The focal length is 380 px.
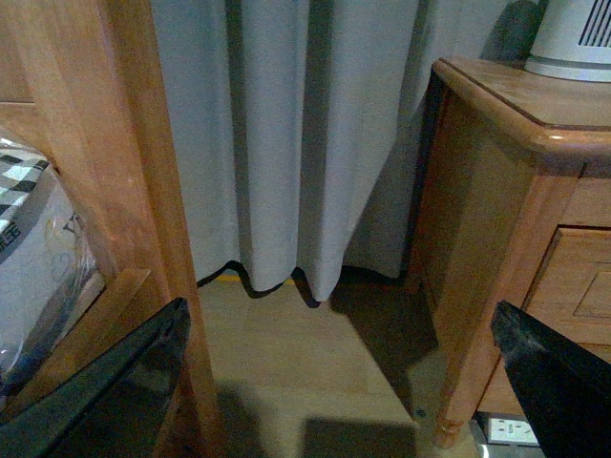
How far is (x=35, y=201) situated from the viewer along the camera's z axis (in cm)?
24.9

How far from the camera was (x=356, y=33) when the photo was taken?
22.21 inches

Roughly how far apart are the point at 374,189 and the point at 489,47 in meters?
0.313

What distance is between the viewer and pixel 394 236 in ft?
2.680

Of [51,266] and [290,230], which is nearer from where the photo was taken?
[51,266]

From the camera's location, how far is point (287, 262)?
0.843 metres

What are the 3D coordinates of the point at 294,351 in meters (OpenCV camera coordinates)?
(-0.021, 0.229, 0.743)

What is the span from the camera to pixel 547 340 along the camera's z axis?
8.2cm

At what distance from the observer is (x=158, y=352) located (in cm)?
8.4

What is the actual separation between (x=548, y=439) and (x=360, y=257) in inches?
31.79

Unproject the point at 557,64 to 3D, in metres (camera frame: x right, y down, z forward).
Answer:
(0.345, -0.233, 0.516)

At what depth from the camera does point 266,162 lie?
2.252 feet

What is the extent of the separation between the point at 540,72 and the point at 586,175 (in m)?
0.283

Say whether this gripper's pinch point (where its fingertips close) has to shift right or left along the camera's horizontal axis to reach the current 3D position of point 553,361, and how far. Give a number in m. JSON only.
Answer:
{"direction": "right", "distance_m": 0.043}

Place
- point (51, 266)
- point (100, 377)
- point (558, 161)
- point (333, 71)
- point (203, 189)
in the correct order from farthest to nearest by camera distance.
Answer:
1. point (203, 189)
2. point (333, 71)
3. point (558, 161)
4. point (51, 266)
5. point (100, 377)

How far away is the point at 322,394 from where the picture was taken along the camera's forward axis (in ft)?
2.184

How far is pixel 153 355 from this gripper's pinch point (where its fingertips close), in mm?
46

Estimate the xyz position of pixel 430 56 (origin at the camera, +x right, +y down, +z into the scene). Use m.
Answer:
(0.202, -0.288, 0.613)

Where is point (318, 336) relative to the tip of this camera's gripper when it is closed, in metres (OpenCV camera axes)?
(0.018, 0.186, 0.675)

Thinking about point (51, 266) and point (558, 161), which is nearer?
point (51, 266)

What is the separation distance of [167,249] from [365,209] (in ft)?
1.751

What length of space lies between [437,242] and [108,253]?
506 mm

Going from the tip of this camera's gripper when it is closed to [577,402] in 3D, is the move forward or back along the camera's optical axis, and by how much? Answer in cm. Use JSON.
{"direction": "back", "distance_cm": 2.8}

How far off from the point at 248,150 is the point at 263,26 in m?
0.205

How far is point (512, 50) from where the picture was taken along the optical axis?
62.5 centimetres

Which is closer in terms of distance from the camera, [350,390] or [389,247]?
[350,390]

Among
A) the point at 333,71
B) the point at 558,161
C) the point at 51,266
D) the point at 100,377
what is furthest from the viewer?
the point at 333,71
